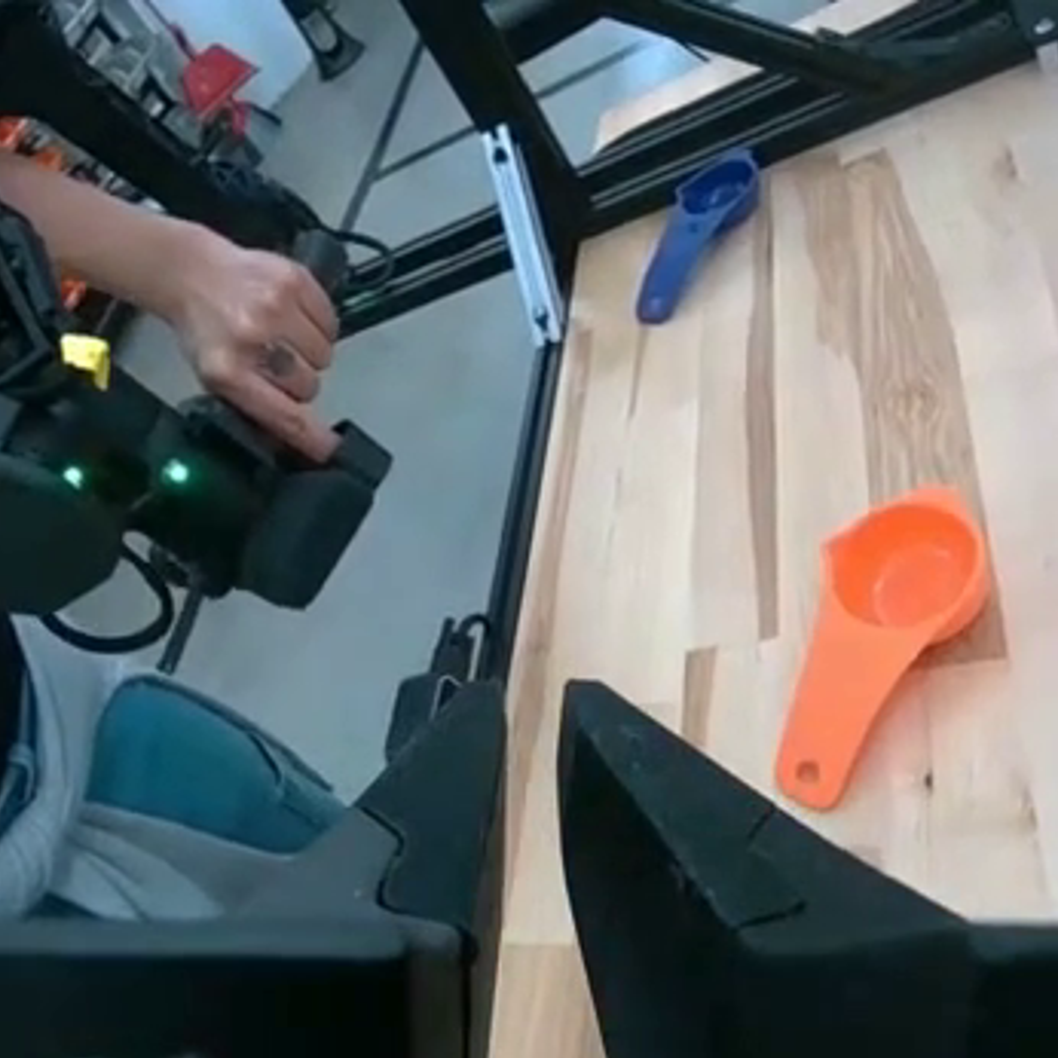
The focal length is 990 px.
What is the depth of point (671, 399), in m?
0.589
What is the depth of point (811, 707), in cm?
40.0
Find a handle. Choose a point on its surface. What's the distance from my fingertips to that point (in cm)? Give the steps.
Where the fingertips would meet: at (539, 725), depth: about 10.9 cm
Handle: at (860, 658), depth: about 39.4 cm
Ahead = object depth - fingertip depth = 39.4 - 10.9 = 28.5 cm
Right of the fingertips: about 15.6 cm
Down from the fingertips: about 2.2 cm
Total distance = sqrt(ahead^2 + right^2 + down^2) = sqrt(28.5^2 + 15.6^2 + 2.2^2) = 32.6 cm
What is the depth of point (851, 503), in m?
0.473
